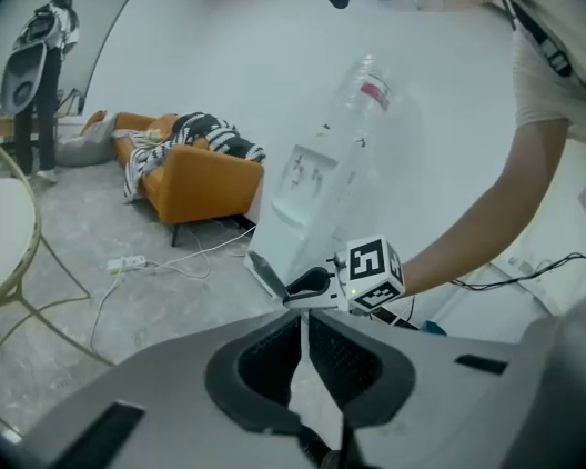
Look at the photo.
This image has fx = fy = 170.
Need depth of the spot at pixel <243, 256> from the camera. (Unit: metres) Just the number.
1.096

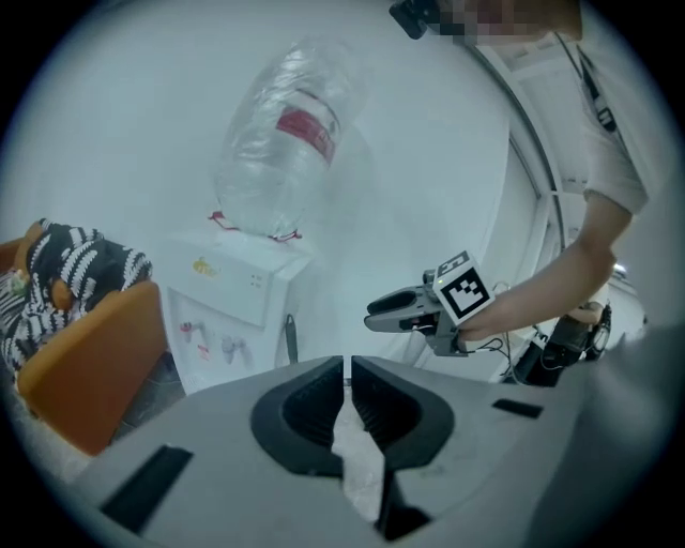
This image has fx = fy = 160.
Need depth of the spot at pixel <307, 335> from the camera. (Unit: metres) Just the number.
0.769

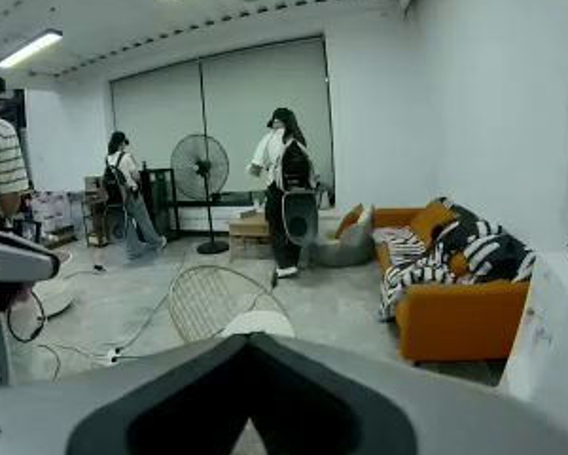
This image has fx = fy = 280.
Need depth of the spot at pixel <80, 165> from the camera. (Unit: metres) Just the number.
4.152

